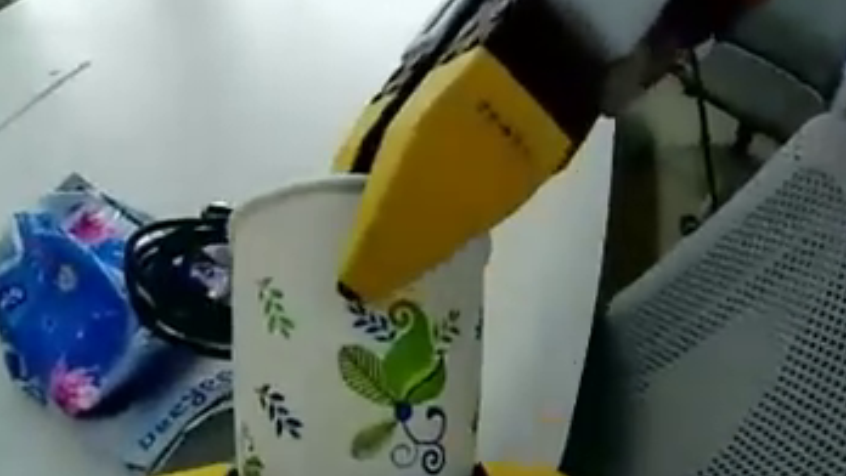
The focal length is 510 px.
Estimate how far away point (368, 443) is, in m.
0.10
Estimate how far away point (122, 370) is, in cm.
21.1
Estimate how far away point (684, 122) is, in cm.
159.3
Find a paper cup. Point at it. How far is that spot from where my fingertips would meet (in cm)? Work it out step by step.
Where the fingertips would meet: pixel (346, 440), depth ≈ 12.4 cm
Paper cup: pixel (356, 399), depth ≈ 9.8 cm
Forward = object depth − fingertip depth = 9.8 − 12.4 = -2.6 cm
Right of the fingertips ≈ 0.3 cm
Down from the fingertips ≈ -2.0 cm
Distance = √(forward² + right² + down²) = √((-2.6)² + 0.3² + (-2.0)²) = 3.3 cm
